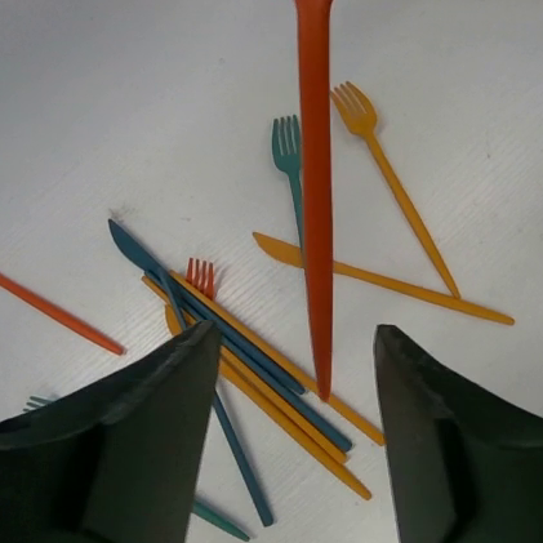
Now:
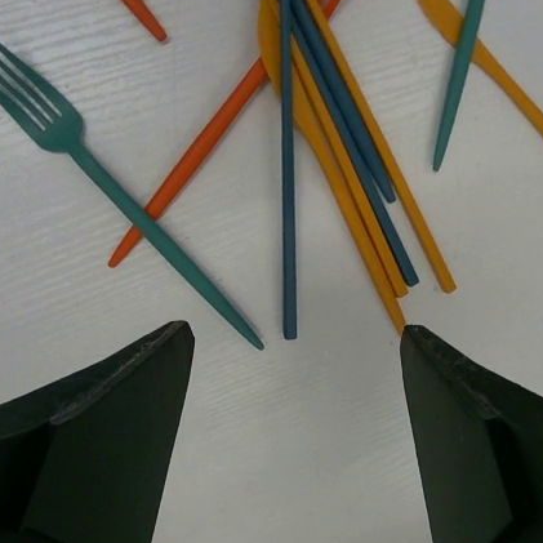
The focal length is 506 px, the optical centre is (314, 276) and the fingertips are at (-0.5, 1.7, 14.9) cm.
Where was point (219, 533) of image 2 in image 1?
out of view
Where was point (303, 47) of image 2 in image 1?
[199, 320]
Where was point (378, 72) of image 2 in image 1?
[259, 310]
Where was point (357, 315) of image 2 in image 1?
[316, 489]
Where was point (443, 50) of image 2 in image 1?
[299, 274]
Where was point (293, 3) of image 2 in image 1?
[182, 295]
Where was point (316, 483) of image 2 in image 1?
out of view
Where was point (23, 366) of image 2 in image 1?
out of view
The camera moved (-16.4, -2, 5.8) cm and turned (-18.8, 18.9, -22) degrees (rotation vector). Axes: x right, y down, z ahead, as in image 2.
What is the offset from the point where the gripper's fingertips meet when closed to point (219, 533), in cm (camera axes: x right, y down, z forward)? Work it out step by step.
Match in image 1: out of view, so can't triangulate
Depth by eye ≈ 28.5 cm
Right of the camera = (x − centre x) × depth ÷ focal length = (219 − 314) × 28.5 ÷ 506 = -5.4 cm
Down from the camera = (y − centre y) × depth ÷ focal length = (533 − 276) × 28.5 ÷ 506 = 14.5 cm
Offset = (right, down, depth) − fingertips = (-5.4, 14.5, 28.5) − (-0.5, 1.7, 14.9) = (-4.9, 12.8, 13.6) cm
Between the fingers? no
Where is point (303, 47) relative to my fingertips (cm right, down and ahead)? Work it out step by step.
Match in image 1: (199, 320)
Lens distortion: small
With the camera's turn undone = (199, 320) rotated by (18.8, -18.9, 22) degrees = (20, 55)
Disparity in x = 20 − 303 = -283 px
Pixels from centre = 20 − 314 = -294 px
Depth = (focal length × move right − pixels from centre × move ahead) ÷ disparity = (506 × (-16.4) − (-294) × 5.8) ÷ (-283) = (-8298.4 − (-1705.2)) ÷ (-283) = -6593.2 ÷ (-283) = 23.3 cm
Right of the camera = (x − centre x) × depth ÷ focal length = (303 − 314) × 23.3 ÷ 506 = -0.5 cm
Down from the camera = (y − centre y) × depth ÷ focal length = (47 − 276) × 23.3 ÷ 506 = -10.5 cm
Offset = (right, down, depth) − fingertips = (-0.5, -10.5, 23.3) − (-0.5, 1.7, 14.9) = (0.0, -12.2, 8.4) cm
Between the fingers? no
